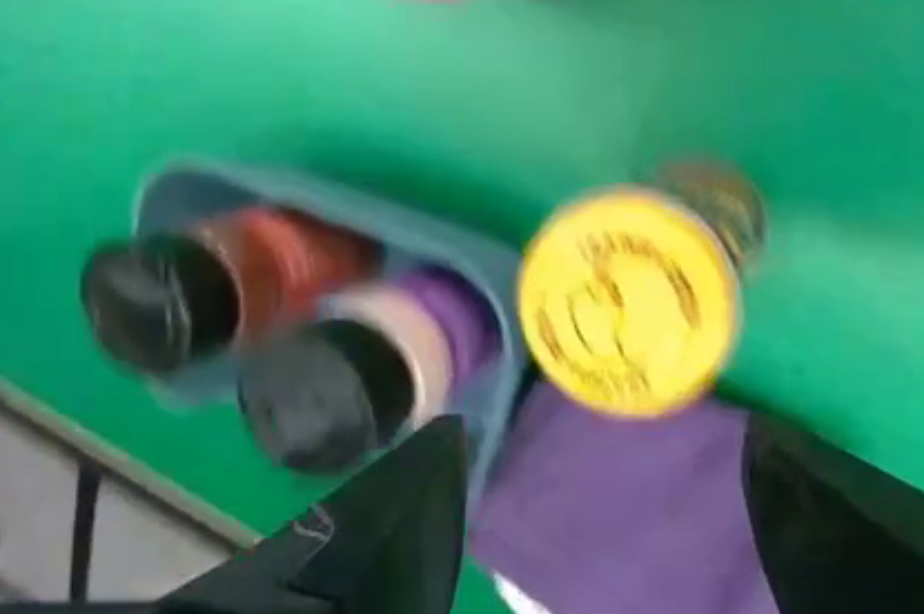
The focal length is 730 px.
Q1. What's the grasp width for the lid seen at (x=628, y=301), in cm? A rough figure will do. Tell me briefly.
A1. 5 centimetres or so.

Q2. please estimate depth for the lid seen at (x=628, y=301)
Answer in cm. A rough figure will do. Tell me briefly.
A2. 16 centimetres from the camera.

